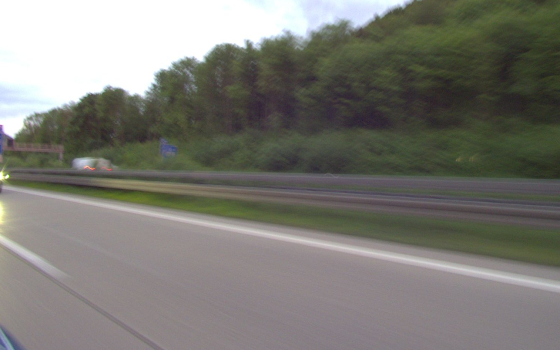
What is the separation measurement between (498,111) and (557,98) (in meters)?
5.64

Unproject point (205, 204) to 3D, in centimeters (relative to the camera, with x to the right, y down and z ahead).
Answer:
(-245, 94, 1242)

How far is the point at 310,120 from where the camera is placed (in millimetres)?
52568

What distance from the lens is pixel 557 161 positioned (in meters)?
25.2

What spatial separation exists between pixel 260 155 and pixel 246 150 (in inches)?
158

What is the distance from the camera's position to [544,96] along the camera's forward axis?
30880 mm

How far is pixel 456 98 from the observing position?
3571 centimetres

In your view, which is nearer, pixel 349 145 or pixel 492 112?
pixel 492 112

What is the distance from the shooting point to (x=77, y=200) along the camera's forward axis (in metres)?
15.8

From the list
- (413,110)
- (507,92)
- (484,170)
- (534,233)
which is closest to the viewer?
(534,233)

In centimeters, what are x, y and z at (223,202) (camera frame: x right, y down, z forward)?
(-183, 86, 1215)

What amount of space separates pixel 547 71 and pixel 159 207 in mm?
31579

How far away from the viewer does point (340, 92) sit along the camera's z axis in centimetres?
4525

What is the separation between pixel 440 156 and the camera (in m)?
31.7

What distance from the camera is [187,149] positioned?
6619 cm

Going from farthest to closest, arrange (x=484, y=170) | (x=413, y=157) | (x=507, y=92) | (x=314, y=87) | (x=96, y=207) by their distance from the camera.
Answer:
(x=314, y=87), (x=507, y=92), (x=413, y=157), (x=484, y=170), (x=96, y=207)

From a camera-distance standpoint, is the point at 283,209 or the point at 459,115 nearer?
the point at 283,209

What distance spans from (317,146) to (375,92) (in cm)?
862

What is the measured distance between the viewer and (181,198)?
534 inches

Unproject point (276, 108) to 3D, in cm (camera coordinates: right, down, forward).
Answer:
(-45, -972, 5488)

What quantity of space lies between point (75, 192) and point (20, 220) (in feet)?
30.7

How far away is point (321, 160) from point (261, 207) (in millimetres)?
29836
